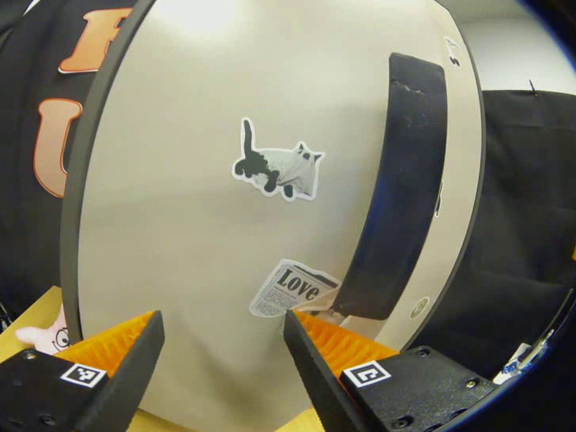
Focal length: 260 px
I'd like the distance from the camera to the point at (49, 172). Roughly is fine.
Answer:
448 millimeters.
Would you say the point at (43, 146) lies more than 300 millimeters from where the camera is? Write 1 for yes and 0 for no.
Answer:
1
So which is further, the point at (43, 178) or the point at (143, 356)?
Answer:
The point at (43, 178).
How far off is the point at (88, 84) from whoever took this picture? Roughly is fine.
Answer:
434 millimeters.
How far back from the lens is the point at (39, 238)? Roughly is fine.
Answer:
479 millimeters.
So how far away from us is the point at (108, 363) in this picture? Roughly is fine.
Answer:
68 millimeters.
